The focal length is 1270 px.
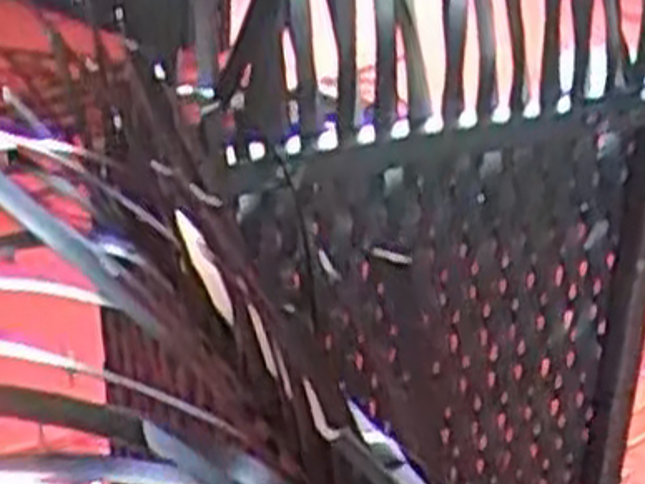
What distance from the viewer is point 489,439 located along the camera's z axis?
2.238 feet

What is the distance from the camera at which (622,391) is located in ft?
2.252

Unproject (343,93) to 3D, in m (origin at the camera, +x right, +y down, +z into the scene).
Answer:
(0.009, -0.062, 0.536)

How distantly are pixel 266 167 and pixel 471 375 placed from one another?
0.617ft

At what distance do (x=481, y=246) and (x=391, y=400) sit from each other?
0.088 m

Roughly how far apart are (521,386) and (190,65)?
0.268m

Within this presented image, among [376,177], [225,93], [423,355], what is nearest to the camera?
[225,93]

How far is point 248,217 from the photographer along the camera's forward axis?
0.534 m

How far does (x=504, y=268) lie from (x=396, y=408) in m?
0.088

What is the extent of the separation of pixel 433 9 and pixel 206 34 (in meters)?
0.104

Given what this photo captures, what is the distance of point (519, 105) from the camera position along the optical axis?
23.04 inches

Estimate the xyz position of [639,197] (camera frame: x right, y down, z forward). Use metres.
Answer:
(0.160, -0.023, 0.636)

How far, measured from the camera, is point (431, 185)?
58.1 centimetres

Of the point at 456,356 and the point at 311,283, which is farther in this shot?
the point at 456,356

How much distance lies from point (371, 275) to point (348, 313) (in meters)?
0.022

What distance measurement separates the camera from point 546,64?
0.585m

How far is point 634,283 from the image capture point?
0.654m

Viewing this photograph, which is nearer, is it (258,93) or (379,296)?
(258,93)

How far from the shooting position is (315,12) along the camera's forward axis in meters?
0.526

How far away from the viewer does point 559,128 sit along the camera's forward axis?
60.1 centimetres

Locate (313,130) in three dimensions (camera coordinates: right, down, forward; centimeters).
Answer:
(-0.4, -4.7, 53.6)

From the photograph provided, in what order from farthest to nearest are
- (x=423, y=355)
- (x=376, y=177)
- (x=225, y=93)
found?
(x=423, y=355) > (x=376, y=177) > (x=225, y=93)

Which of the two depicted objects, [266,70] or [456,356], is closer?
[266,70]
